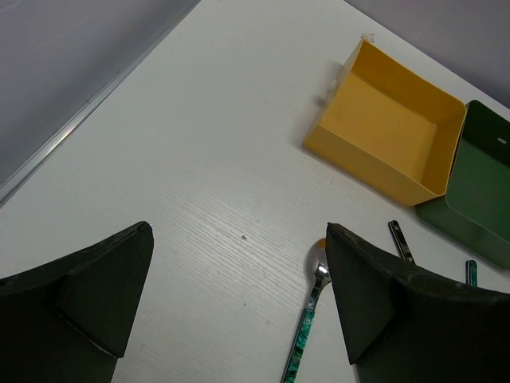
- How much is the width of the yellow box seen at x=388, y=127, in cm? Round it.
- 20 cm.
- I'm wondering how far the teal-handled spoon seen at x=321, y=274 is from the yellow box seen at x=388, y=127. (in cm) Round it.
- 27 cm.
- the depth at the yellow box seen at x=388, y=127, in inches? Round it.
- 20 in.
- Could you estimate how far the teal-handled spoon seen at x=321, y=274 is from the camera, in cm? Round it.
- 40 cm.
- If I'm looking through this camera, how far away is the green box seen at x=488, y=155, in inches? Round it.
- 21 in.
